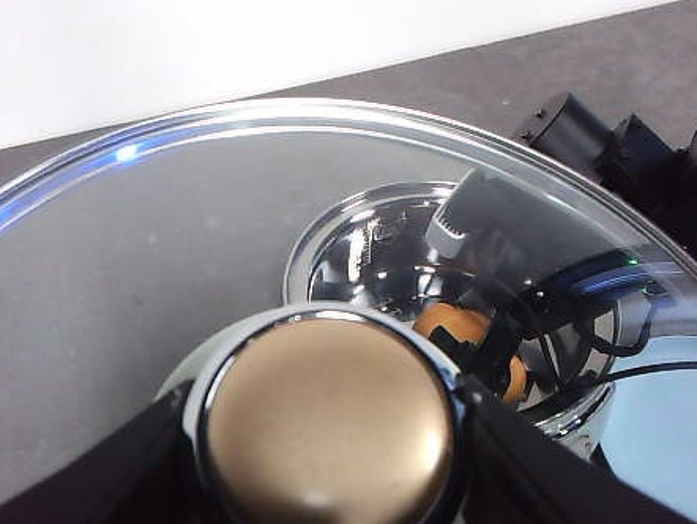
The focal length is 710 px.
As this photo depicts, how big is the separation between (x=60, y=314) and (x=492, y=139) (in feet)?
1.437

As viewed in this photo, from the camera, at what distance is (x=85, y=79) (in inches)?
32.00

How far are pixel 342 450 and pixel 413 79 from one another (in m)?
0.883

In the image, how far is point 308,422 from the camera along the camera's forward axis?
0.104 m

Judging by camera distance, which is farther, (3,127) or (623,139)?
(3,127)

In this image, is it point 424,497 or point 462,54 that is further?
point 462,54

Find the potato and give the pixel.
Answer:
(458, 324)

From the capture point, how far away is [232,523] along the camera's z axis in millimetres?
98

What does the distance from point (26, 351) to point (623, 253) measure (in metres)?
0.508

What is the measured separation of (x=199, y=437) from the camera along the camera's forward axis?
0.107m

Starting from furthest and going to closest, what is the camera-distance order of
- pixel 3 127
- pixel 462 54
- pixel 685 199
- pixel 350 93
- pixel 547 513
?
pixel 462 54 → pixel 350 93 → pixel 3 127 → pixel 685 199 → pixel 547 513

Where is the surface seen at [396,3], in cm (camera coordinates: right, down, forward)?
(6.1, -32.6, 90.6)

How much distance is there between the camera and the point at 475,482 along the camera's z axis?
110mm

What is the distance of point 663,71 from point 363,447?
0.977 m

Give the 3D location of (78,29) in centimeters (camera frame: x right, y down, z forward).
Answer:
(-29.3, -25.3, 76.9)

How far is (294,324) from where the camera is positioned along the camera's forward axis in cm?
11.4

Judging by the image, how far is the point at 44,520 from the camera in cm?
8.2

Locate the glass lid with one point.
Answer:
[126, 284]

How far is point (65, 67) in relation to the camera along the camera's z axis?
0.793 metres
